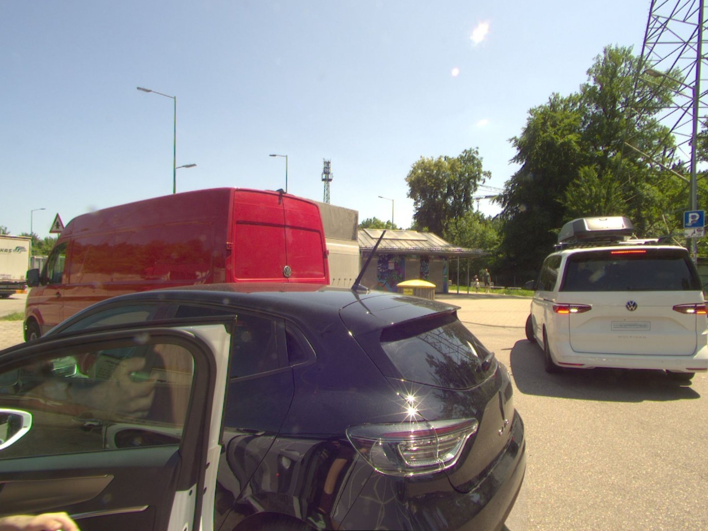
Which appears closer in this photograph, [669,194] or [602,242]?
[602,242]

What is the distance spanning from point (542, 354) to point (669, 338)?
296 cm

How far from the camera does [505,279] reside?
58405mm

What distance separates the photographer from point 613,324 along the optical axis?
5.62 meters

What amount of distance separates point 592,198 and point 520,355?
27646 mm

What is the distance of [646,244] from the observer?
7.08 m

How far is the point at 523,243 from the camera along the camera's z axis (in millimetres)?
51154

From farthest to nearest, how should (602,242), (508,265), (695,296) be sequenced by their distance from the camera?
1. (508,265)
2. (602,242)
3. (695,296)

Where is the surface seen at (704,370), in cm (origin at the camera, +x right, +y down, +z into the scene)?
(431, 124, 526)

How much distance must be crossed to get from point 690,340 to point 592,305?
1179 millimetres

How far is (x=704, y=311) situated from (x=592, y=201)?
96.3ft

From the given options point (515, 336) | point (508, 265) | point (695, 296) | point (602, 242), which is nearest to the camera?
point (695, 296)

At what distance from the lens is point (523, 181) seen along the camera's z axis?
5050cm

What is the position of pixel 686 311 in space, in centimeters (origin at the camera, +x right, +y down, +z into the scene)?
(415, 56, 535)

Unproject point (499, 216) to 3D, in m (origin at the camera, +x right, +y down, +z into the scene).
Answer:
(18.57, -6.00, 55.38)

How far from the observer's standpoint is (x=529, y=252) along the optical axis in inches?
2142

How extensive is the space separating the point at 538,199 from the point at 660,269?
47137mm

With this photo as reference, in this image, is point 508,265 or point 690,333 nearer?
point 690,333

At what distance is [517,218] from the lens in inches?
1993

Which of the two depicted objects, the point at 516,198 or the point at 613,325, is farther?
the point at 516,198

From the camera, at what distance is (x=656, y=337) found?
5439 mm

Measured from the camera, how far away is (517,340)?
33.2ft

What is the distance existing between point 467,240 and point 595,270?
44094 mm
